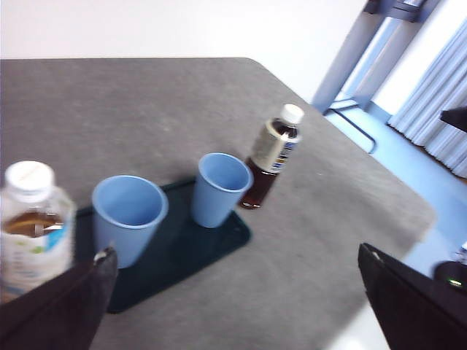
> How far away does the dark bottle @ x=271, y=153 sit from the point where this was shot? In mm, please. Roughly is fine. Don't use digits.
Five hundred forty millimetres
> How far away does the pale bottle @ x=29, y=219 sit from the point where this was shot? In mm, please. Roughly is fine. Don't use digits.
Two hundred sixty-nine millimetres
> does the gripper need to shift right to line up with the dark bottle @ x=271, y=153
Yep
> The pale bottle @ x=29, y=219 left of the gripper?
Yep
